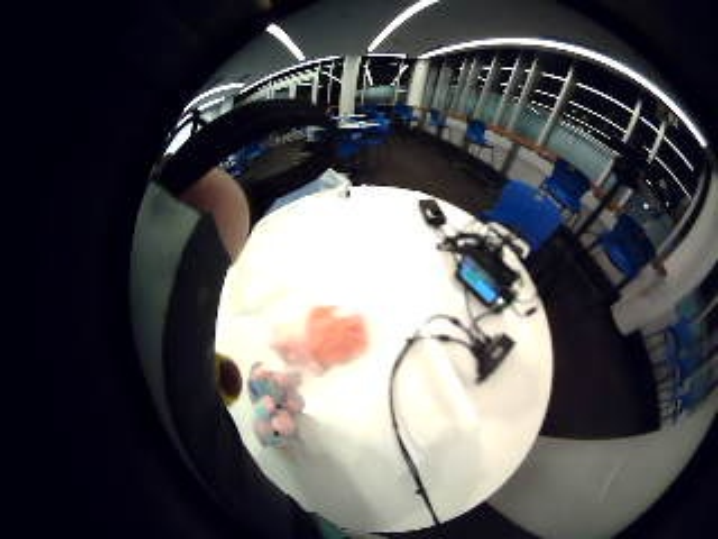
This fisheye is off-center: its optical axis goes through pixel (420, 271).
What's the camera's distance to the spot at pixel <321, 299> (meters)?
0.369
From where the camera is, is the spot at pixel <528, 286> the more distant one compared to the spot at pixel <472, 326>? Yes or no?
yes
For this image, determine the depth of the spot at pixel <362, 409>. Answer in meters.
0.254
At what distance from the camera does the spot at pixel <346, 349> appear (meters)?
0.310
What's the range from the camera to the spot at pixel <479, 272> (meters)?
0.390
